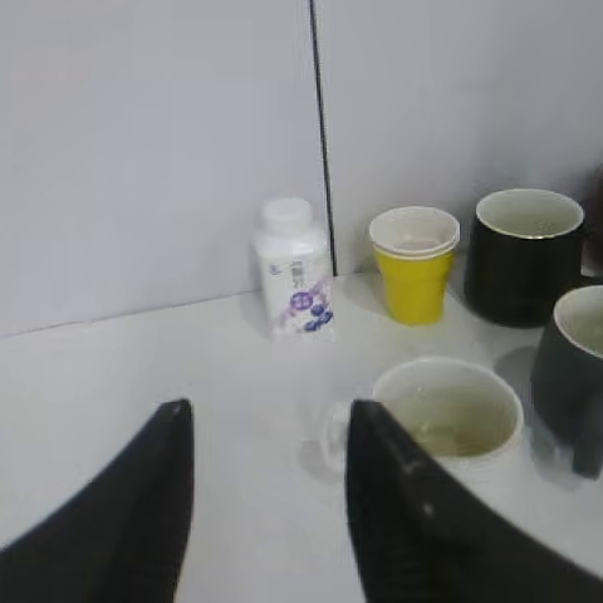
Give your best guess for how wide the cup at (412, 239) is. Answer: roughly 5.8 centimeters
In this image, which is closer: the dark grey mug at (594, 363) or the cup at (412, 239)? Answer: The dark grey mug, I think.
